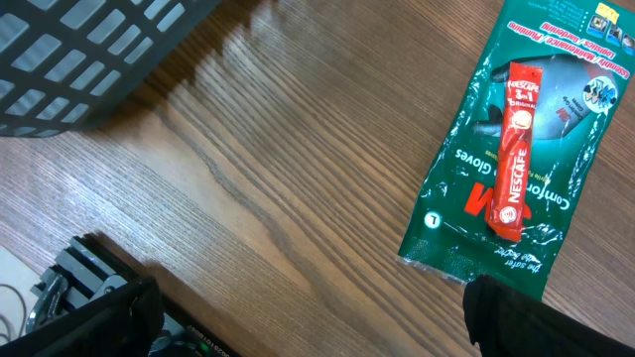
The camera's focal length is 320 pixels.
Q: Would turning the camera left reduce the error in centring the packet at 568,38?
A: no
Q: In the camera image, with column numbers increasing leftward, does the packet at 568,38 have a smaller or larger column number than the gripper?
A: smaller
